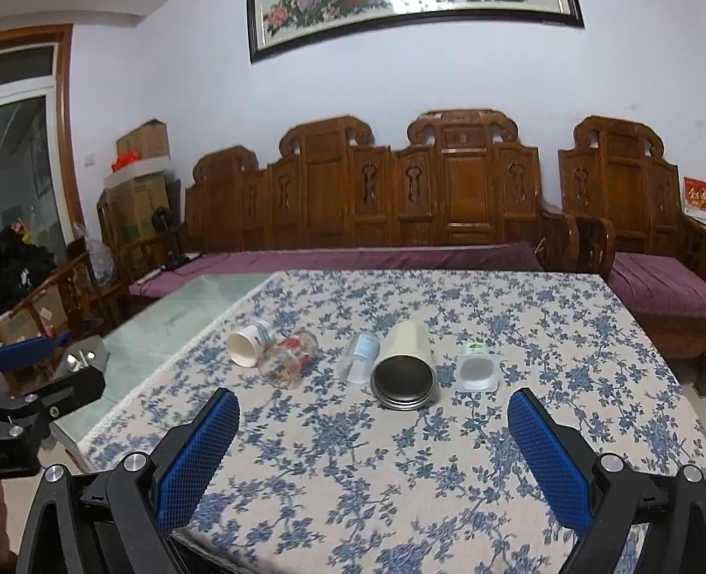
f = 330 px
Which is farther out, the white paper cup seen at x=249, y=345 or the small green-and-white cup seen at x=476, y=371?
A: the small green-and-white cup
B: the white paper cup
B
Tell me how far into the scene the cream steel tumbler seen at x=405, y=368 sits, measured from the camera.
A: 862 mm
B: 453 mm
C: 238 mm
B
Find the distance between pixel x=119, y=369 and the camera.
A: 1285 mm
B: 630 mm
B
Which of pixel x=190, y=291 and pixel x=552, y=432 is the camera farther from?
A: pixel x=190, y=291
B: pixel x=552, y=432
A
Does pixel x=537, y=309 sit beyond the 1100 mm mark from the camera?
A: No
B: Yes
A
From the camera's point of view, is pixel x=207, y=336 or pixel x=408, y=232 farther away?
A: pixel x=207, y=336
B: pixel x=408, y=232
B
